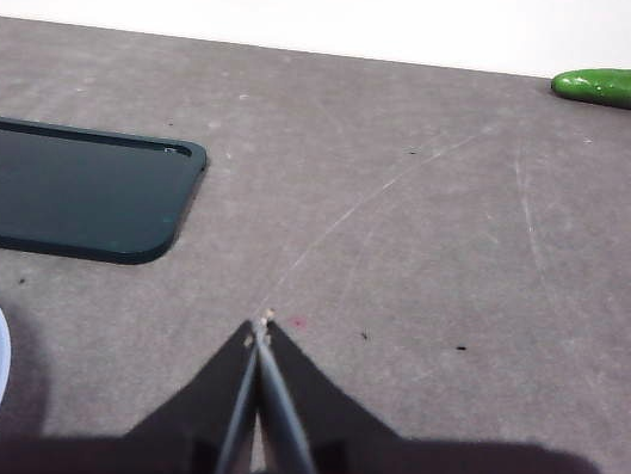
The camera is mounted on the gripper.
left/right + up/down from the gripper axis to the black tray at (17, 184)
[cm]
Go 17.0 centimetres left and 3.5 centimetres down.

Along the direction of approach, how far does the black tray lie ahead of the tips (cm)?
About 26.1 centimetres, forward only.

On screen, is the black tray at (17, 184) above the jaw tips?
Yes.

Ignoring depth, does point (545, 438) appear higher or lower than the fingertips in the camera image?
Point (545, 438) is lower in the camera image.

